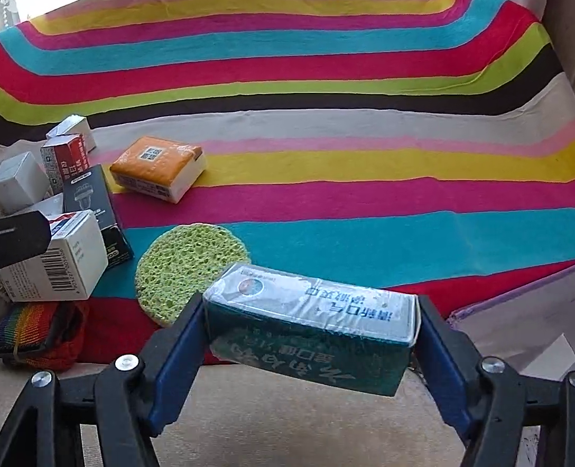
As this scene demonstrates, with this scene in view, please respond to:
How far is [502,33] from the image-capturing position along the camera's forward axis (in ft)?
1.102

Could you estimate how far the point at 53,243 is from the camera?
0.455ft

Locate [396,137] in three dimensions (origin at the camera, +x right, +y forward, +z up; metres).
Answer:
(0.114, 0.320, 0.101)

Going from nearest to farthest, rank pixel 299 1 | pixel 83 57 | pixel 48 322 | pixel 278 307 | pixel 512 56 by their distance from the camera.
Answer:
pixel 278 307 → pixel 48 322 → pixel 512 56 → pixel 83 57 → pixel 299 1

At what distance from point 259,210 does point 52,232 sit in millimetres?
154

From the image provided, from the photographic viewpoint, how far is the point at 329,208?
0.832 feet

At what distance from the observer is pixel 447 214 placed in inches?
9.75

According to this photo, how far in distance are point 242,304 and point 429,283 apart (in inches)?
6.05

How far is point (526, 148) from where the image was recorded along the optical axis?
12.45 inches

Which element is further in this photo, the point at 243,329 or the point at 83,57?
the point at 83,57

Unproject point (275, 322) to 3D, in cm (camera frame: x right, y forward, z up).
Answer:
(-0.4, 9.6, -2.7)

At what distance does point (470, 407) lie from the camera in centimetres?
6.1

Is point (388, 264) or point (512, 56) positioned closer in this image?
point (388, 264)

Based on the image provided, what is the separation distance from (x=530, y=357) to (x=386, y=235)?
187mm

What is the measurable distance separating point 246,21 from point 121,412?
55.2 cm

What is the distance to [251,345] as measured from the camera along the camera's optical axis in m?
0.103

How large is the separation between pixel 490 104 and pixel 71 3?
2.508ft

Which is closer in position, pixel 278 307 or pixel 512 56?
pixel 278 307

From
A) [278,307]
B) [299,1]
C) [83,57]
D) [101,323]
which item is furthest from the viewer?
[299,1]

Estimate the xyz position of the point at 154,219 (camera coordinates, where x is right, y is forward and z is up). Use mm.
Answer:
(-107, 248, 10)

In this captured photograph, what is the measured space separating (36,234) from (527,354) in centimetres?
35.7

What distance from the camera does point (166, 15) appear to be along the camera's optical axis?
0.442 meters

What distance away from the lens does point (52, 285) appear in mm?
148
